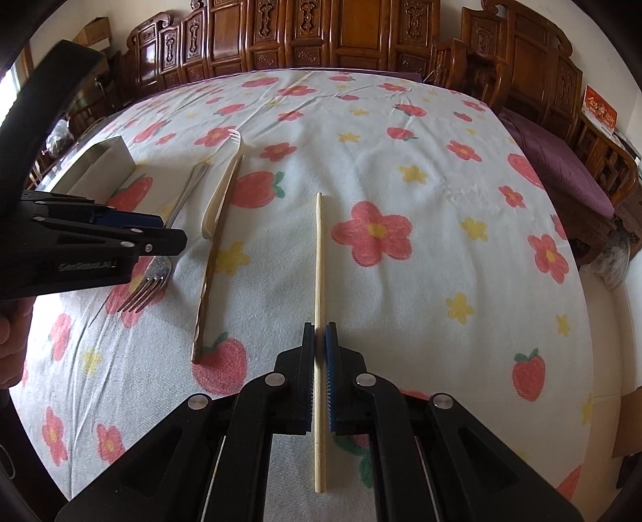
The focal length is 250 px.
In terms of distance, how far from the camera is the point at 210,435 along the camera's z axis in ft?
0.20

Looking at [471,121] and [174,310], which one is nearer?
[174,310]

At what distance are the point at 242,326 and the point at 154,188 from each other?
19.6cm

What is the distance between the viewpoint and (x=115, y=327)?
0.430ft

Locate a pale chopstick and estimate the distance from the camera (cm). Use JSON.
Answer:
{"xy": [318, 257], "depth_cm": 15.3}

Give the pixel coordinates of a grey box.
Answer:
(104, 160)

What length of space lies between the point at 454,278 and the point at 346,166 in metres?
0.13

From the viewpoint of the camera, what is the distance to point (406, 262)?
0.15 metres

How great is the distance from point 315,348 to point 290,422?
55 millimetres

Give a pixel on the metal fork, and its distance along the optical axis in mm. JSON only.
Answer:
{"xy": [147, 285], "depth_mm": 149}

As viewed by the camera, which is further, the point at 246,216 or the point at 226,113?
the point at 226,113

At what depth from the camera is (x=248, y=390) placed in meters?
0.07

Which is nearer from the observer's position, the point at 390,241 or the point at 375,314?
the point at 375,314

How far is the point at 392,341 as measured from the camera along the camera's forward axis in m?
0.12

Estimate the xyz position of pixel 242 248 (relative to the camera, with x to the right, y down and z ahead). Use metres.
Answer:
(-0.052, -0.015, 0.161)

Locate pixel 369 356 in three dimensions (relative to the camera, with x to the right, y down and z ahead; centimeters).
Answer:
(2.6, 4.5, 12.2)

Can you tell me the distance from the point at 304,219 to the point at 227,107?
312mm

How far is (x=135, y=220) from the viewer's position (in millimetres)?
142

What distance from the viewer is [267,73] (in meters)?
0.44

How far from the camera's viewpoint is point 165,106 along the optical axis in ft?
1.32
